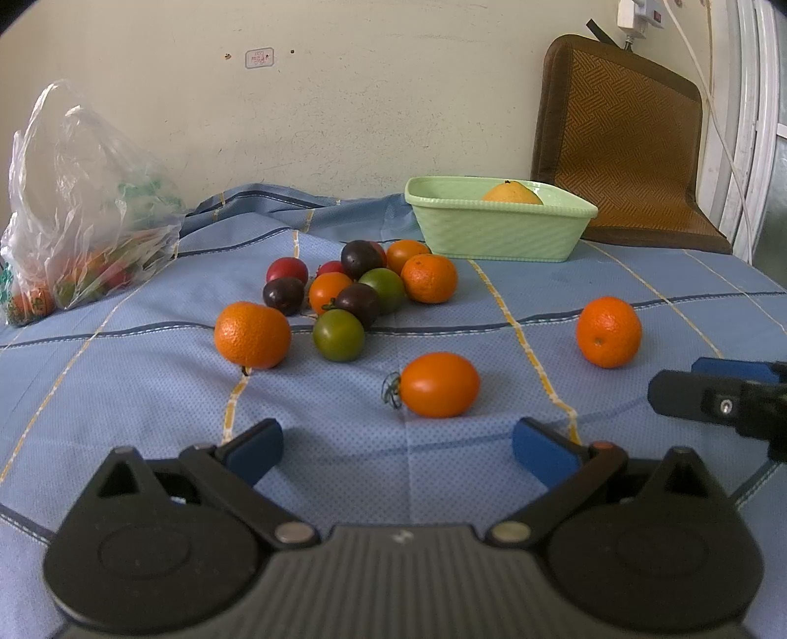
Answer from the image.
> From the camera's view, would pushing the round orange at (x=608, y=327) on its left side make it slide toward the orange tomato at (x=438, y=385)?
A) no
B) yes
A)
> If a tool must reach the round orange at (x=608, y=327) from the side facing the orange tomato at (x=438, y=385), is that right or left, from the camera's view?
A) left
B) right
A)
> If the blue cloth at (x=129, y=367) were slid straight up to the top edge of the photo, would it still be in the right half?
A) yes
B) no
B)
